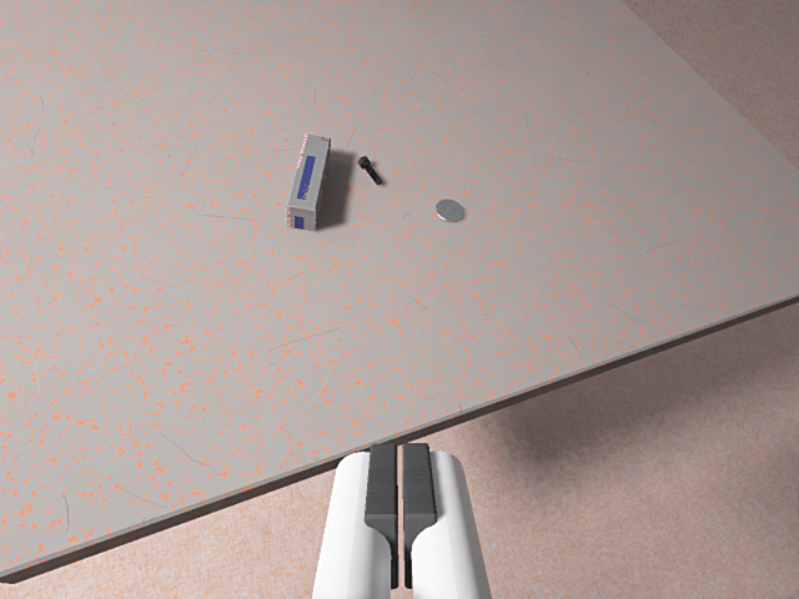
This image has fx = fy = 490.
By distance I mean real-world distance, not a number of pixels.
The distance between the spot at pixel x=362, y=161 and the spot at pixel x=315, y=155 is 4.5 centimetres.
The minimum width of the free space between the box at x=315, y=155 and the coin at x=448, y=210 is 9.2 centimetres.
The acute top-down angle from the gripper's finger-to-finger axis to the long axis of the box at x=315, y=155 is 86°.
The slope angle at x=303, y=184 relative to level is 0°.
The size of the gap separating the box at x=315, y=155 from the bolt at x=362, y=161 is 2.3 centimetres.
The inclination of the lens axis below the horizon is 56°.
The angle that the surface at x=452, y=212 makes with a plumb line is 90°.
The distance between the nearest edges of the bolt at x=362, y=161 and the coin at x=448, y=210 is 4.9 centimetres.
